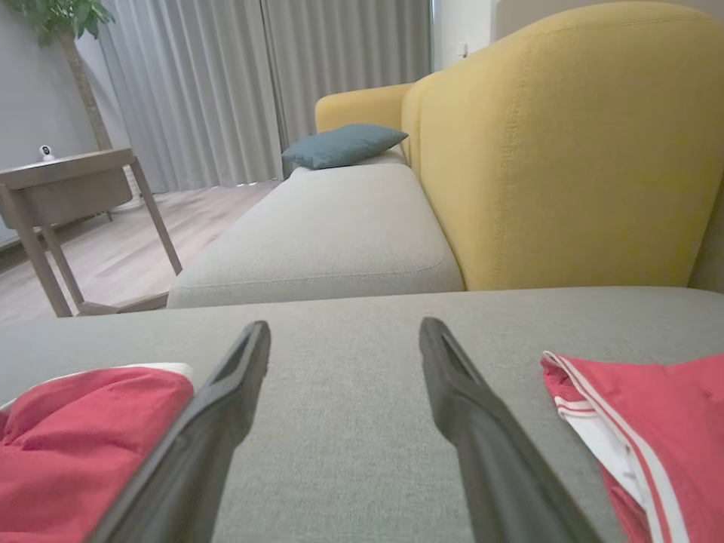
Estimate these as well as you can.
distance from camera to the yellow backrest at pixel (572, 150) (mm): 492
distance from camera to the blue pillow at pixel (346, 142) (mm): 1729
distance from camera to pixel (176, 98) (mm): 3588
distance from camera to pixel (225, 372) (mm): 85
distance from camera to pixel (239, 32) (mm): 3373
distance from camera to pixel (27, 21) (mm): 2630
